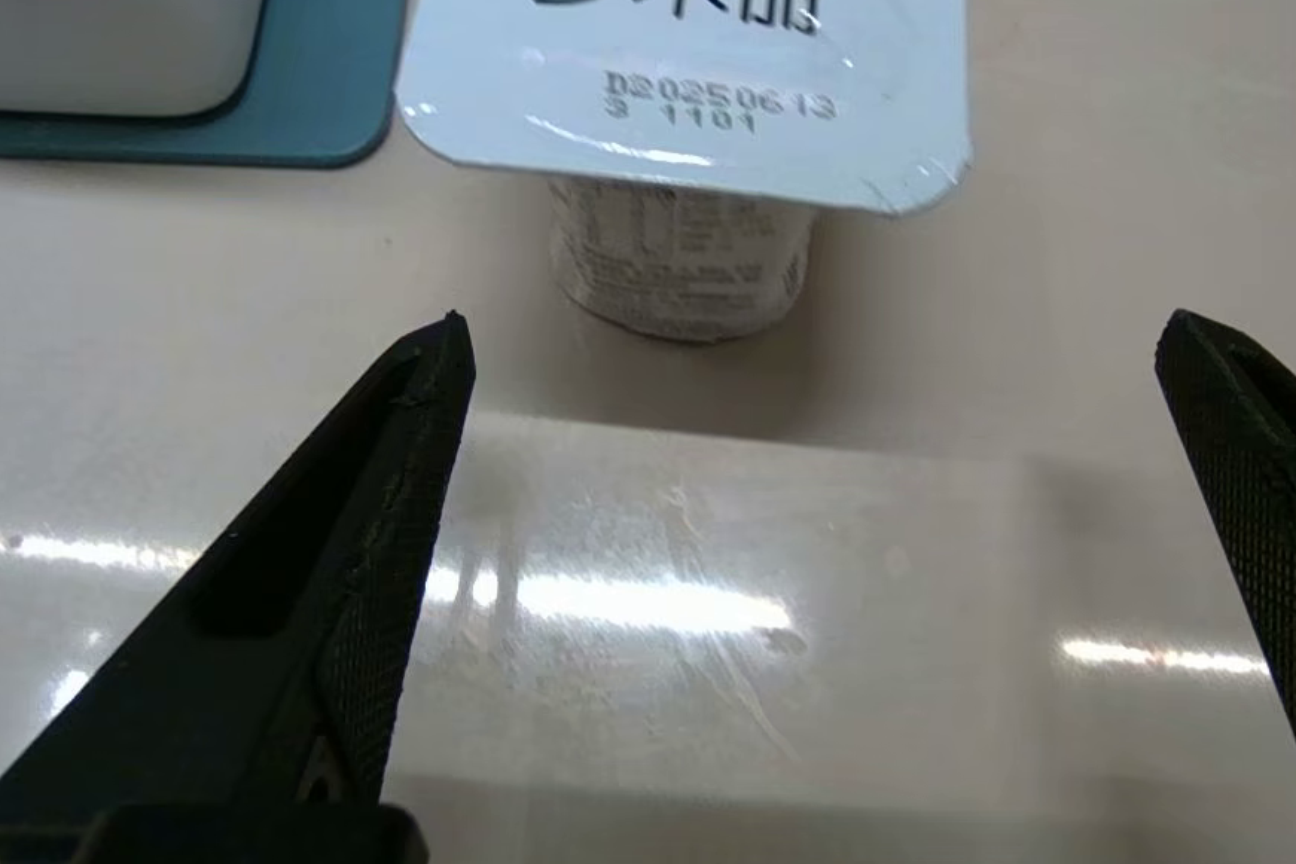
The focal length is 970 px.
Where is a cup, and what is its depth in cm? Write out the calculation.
Position in the image: (686, 48)
Opposite edges: (398, 98), (967, 98)
Size in the image = 967 - 398 = 569 px
True size: about 6.8 cm
Depth = focal length * true size / size in the image = 970 * 6.8 / 569 = 11.6 cm
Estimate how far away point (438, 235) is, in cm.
16.9
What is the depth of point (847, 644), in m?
0.15
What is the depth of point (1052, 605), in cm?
15.5
